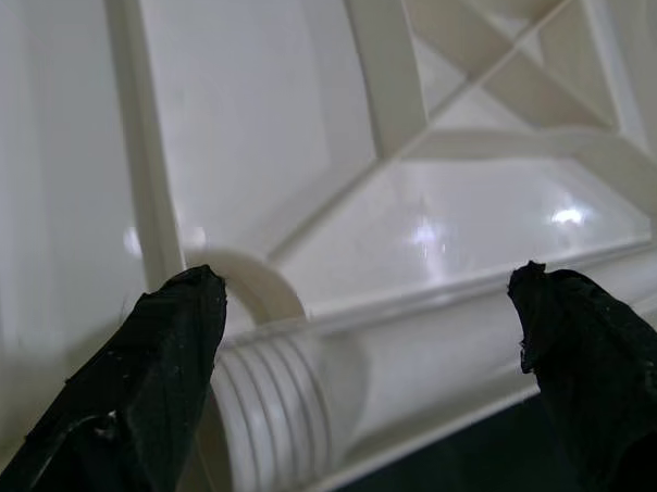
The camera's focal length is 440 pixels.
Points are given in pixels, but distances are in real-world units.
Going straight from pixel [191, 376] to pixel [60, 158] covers 9.2 centimeters.
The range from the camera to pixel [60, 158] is 13.4 centimeters.
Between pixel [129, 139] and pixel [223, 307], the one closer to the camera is pixel [223, 307].
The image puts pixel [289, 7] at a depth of 19.7 centimeters.
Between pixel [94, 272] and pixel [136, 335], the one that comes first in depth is pixel [136, 335].
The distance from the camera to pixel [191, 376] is 8.3 centimeters.
